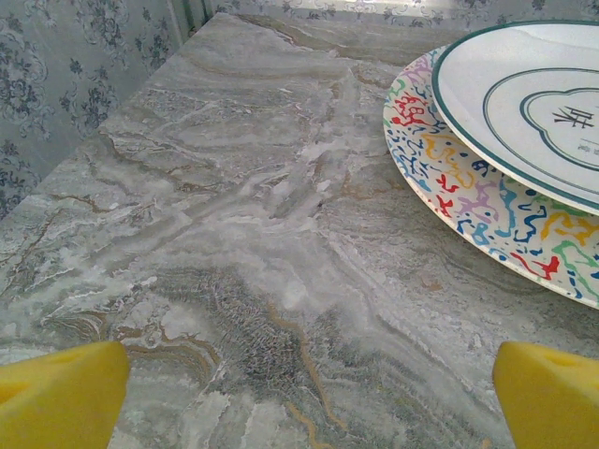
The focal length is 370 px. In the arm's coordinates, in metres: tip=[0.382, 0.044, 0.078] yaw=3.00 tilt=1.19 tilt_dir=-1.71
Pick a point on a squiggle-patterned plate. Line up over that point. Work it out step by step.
Squiggle-patterned plate: pixel (546, 238)
Spot straight below the gripper: (311, 426)
Gap right in the picture ~ 0.111 m
Gap up in the picture ~ 0.075 m
Picture right, in the arm's axes = (cos(yaw), sin(yaw)) = (cos(3.00), sin(3.00)) = (-0.990, 0.141)
Picture up, in the arm's axes = (-sin(yaw), cos(yaw)) = (-0.141, -0.990)
Move = gap right * picture right + gap up * picture up = 0.111 * (-0.990, 0.141) + 0.075 * (-0.141, -0.990) = (-0.120, -0.059) m
Goal = tip + move = (0.382, 0.044) + (-0.120, -0.059) = (0.262, -0.015) m
Length of the move = sqrt((-0.120)**2 + (-0.059)**2) = 0.134 m
Lined up to begin with (within 0.02 m)? 0.134 >= 0.02, so no
